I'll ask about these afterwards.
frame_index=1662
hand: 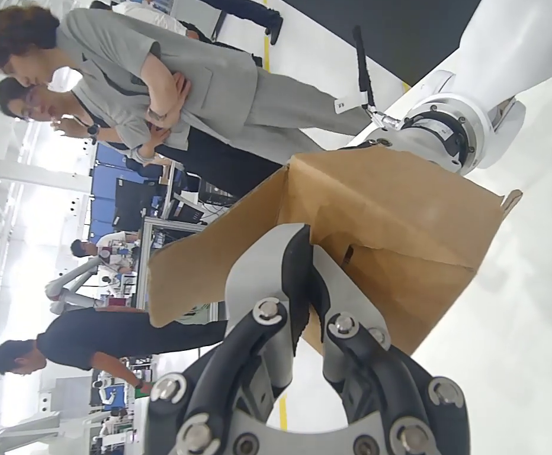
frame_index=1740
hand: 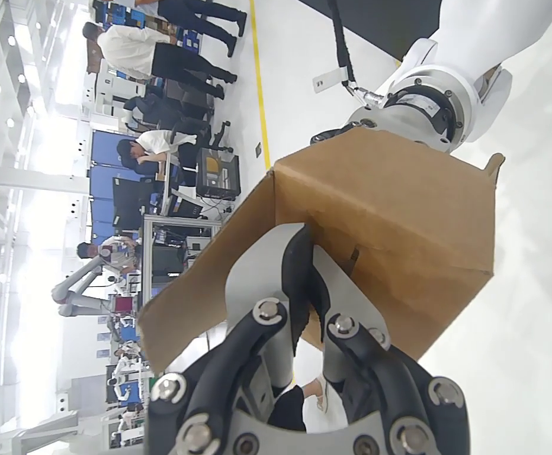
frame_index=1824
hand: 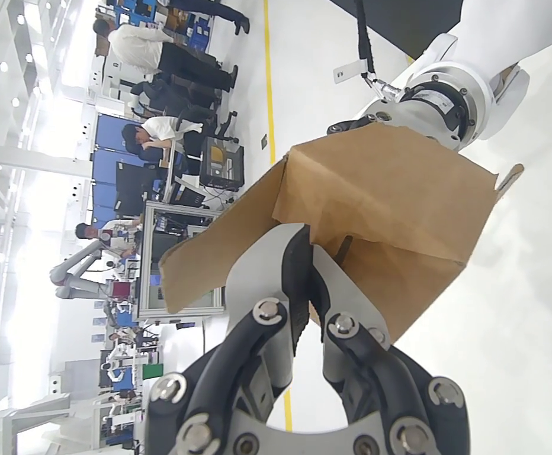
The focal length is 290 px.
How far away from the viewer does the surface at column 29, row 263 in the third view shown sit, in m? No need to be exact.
~5.9m
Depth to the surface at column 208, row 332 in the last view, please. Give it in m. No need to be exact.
~3.7m
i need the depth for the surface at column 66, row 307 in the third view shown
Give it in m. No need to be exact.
~6.0m
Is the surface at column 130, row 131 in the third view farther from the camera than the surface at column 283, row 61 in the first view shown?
yes
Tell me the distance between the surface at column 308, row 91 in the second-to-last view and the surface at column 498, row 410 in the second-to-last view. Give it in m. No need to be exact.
~2.1m
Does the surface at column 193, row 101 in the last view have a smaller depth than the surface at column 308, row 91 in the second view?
no
